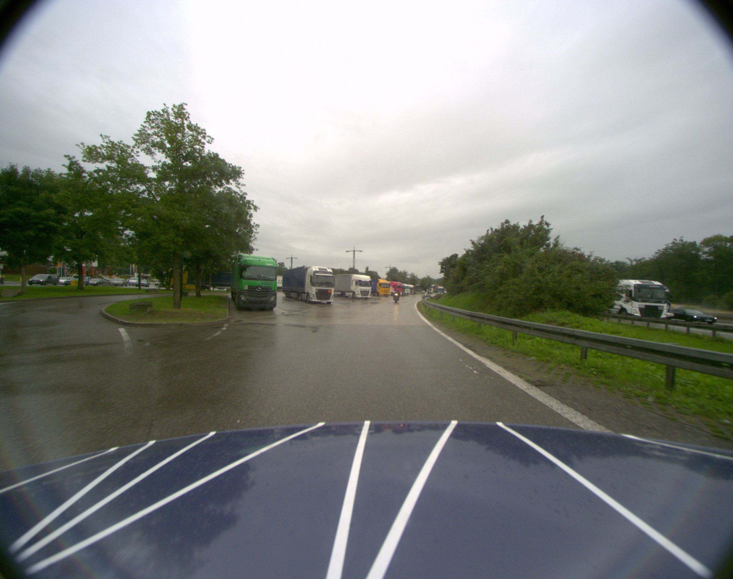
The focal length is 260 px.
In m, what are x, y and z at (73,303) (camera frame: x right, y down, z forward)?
(-21.13, 0.78, 18.50)

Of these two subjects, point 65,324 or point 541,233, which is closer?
point 65,324

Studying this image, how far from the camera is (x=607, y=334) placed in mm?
7215

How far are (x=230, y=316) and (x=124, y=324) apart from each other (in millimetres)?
4276

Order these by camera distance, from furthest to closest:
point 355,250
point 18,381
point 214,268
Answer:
point 355,250
point 214,268
point 18,381

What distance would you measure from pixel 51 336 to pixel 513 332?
14414 mm

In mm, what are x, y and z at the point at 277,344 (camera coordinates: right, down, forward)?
(-2752, 1576, 7829)

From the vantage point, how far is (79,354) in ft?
21.5

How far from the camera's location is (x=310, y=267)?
2854 centimetres

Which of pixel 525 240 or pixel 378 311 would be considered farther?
pixel 378 311

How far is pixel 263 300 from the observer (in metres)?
17.3

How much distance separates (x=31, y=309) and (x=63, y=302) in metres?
5.15

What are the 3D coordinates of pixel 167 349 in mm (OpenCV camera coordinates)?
(-5559, 1594, 7149)

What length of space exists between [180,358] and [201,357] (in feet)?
1.54

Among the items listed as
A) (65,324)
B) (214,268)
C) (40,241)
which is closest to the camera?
(65,324)

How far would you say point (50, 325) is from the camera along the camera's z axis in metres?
10.5

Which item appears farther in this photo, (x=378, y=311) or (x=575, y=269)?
(x=378, y=311)

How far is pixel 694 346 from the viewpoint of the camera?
1168 cm

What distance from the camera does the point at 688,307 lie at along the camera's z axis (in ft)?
215

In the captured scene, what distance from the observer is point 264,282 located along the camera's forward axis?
56.6ft

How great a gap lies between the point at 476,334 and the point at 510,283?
4373 mm

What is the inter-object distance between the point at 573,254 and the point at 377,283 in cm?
4896

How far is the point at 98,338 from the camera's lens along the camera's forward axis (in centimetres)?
849
